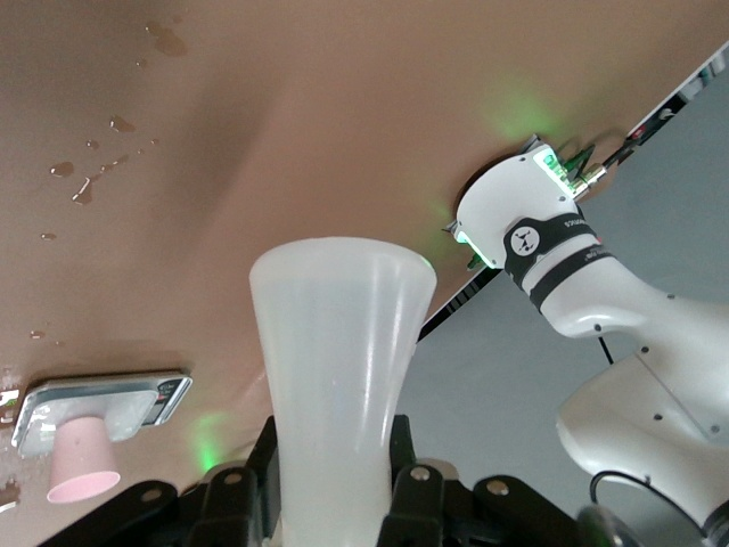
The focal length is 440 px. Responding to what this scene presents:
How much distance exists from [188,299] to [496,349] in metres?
1.139

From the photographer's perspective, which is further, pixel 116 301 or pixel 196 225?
pixel 116 301

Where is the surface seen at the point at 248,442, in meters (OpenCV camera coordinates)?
(-0.288, 0.407, 1.068)

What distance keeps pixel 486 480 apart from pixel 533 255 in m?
0.475

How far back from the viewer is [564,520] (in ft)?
0.315

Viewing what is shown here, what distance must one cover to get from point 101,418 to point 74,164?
394 mm

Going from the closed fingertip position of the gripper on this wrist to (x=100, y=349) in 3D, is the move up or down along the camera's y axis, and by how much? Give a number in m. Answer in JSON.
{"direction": "down", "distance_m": 0.034}

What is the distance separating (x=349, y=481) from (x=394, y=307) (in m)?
0.058

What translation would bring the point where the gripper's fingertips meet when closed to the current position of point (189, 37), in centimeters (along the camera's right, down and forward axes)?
(-12.1, -23.6, 15.9)

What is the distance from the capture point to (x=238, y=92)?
0.372 m

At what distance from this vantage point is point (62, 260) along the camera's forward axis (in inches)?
16.79

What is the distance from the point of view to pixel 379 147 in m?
0.492

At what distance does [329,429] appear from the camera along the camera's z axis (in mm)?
142

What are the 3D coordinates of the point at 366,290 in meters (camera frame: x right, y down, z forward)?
(0.000, 0.005, 0.148)

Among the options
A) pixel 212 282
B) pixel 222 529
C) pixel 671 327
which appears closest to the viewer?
pixel 222 529

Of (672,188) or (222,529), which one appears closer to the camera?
(222,529)

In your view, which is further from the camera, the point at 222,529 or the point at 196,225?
the point at 196,225

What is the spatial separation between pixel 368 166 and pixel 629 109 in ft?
1.392

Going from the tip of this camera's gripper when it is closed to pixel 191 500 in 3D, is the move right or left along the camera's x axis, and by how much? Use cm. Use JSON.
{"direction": "left", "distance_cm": 3.5}

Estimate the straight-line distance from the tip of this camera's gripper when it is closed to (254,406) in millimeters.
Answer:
801

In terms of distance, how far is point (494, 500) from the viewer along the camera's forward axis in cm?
10.3

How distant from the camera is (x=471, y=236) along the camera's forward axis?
64.4cm

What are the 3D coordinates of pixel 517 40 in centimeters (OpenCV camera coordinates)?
(15.7, -24.5, 45.6)

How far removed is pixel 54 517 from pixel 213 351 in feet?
1.974

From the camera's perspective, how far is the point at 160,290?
1.697ft

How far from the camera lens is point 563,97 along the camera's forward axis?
559mm

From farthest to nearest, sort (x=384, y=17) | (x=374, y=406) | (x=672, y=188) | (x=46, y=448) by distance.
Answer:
(x=672, y=188), (x=46, y=448), (x=384, y=17), (x=374, y=406)
